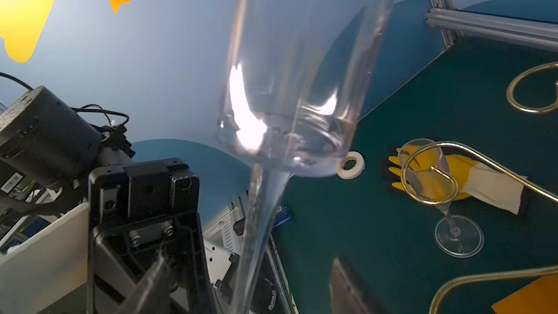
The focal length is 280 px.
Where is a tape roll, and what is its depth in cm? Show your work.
Location: (361, 166)
Edges: (339, 176), (362, 156)
Size in pixels = sqrt((362 - 339)^2 + (176 - 156)^2) = 30 px
True size ≈ 7.6 cm
Depth = focal length * true size / size in pixels = 280 * 7.6 / 30 = 70.9 cm
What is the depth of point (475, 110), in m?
0.606
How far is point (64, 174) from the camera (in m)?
0.212
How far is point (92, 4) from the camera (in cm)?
61.1
